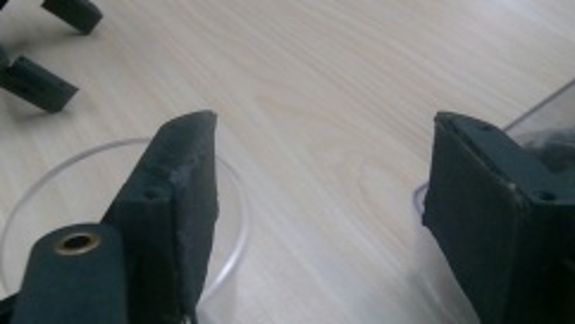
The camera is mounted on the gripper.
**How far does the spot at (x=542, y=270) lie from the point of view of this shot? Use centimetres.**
7.5 cm.

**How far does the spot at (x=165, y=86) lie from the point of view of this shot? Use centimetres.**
34.1 cm.

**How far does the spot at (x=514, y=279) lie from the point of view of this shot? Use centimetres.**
7.7 cm.

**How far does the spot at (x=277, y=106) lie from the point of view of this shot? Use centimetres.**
33.0 cm.

